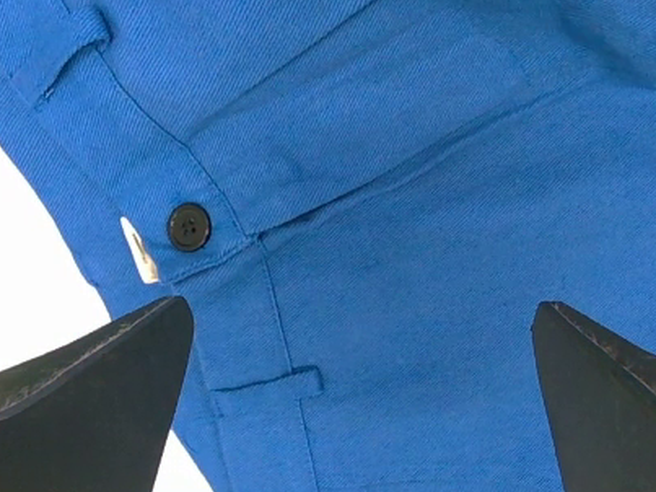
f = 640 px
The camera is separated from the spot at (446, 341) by 28.3cm.
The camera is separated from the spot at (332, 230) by 27.1cm.
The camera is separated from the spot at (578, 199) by 26.7cm.
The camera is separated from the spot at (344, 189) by 25.8cm.
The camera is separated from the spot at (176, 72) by 23.2cm.
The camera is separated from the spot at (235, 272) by 26.6cm.
